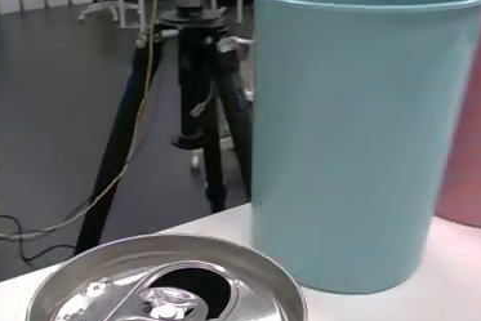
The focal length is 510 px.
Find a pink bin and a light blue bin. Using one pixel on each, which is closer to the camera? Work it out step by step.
Pink bin: pixel (466, 183), depth ~ 45.9 cm
Light blue bin: pixel (356, 106), depth ~ 32.0 cm
Compare the depths: 32.0 < 45.9
Answer: light blue bin
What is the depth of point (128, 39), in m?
4.77
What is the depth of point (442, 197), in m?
0.48
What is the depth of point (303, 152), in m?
0.35
